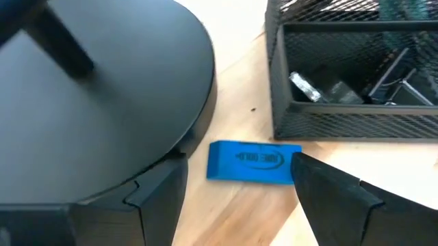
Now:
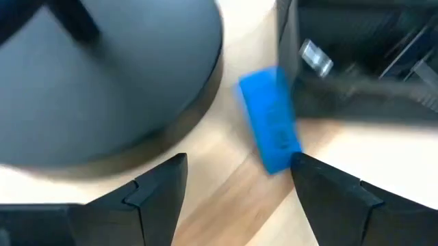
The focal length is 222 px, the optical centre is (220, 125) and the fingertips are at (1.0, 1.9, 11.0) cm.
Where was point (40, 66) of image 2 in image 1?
[38, 104]
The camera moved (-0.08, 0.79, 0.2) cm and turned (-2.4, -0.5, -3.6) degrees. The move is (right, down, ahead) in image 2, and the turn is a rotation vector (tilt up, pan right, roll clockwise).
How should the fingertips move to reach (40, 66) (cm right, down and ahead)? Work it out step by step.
In image 1: (38, 104)
Lens distortion: small
Corrected for the turn = (38, 104) rotated by (2.4, 0.5, 3.6) degrees = (42, 83)
Shift in y = 83 - 66 = 17 px
Pixels from centre = 83 - 125 = -42 px
Depth = (focal length · move down - pixels from centre · move ahead) / shift = (222 · 0.79 - (-42) · 0.2) / 17 = (175.38 - (-8.4)) / 17 = 183.78 / 17 = 10.8 cm
Right of the camera = (x - centre x) · depth / focal length = (40 - 220) · 10.8 / 222 = -8.8 cm
Down from the camera = (y - centre y) · depth / focal length = (66 - 125) · 10.8 / 222 = -2.9 cm
From the fingertips = (right, down, depth) - fingertips = (-8.8, -2.9, 10.8) - (1.0, 1.9, 11.0) = (-9.8, -4.8, -0.2) cm
Between the fingers? no
